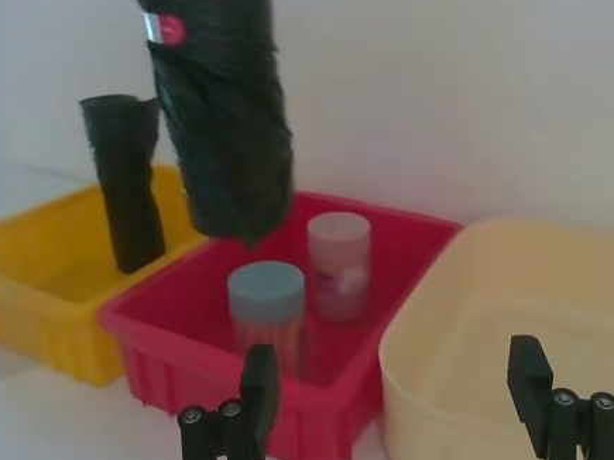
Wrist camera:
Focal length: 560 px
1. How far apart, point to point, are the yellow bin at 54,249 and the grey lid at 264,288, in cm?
26.8 centimeters.
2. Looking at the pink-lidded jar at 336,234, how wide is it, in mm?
48 millimeters.
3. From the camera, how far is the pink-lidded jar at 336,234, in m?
0.430 meters.
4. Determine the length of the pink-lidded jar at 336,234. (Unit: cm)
8.8 centimeters.
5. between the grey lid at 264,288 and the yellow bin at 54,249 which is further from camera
The yellow bin.
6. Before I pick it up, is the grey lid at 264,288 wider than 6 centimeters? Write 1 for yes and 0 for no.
0
